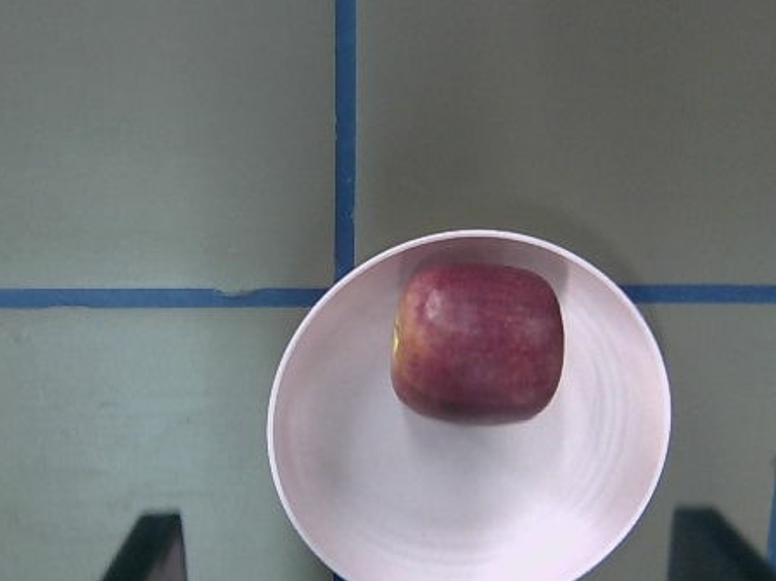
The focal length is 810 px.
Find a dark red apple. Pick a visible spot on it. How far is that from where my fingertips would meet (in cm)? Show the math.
Where the fingertips would meet: pixel (424, 527), depth ≈ 15.9 cm
Dark red apple: pixel (477, 355), depth ≈ 33.1 cm
Forward = object depth - fingertip depth = 33.1 - 15.9 = 17.2 cm
Right of the fingertips ≈ 3.4 cm
Down from the fingertips ≈ -2.9 cm
Total distance = sqrt(forward^2 + right^2 + down^2) = sqrt(17.2^2 + 3.4^2 + (-2.9)^2) = 17.8 cm
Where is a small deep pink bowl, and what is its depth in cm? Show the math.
Position in the image: (439, 516)
Edge pixels: (268, 421), (669, 421)
Size in the image = 669 - 268 = 401 px
Physical size ≈ 19.7 cm
Depth = focal length * physical size / size in the image = 810 * 19.7 / 401 = 39.8 cm
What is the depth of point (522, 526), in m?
0.432
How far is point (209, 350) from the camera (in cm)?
40.6
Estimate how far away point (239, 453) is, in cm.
42.0
